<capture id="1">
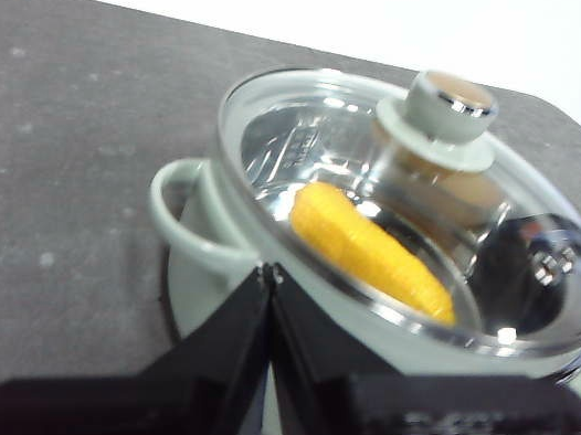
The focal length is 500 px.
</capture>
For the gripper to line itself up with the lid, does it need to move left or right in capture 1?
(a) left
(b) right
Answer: (b)
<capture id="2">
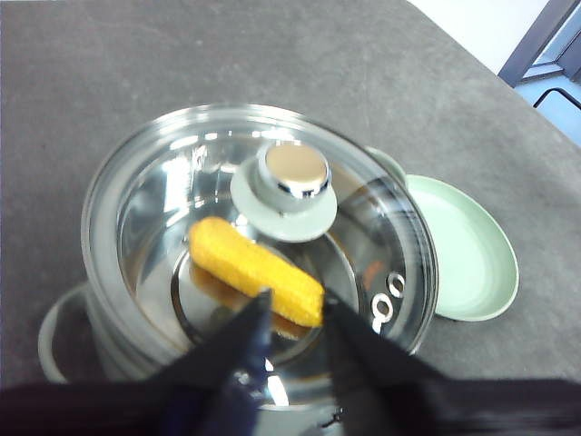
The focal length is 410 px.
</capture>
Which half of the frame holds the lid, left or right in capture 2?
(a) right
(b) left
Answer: (b)
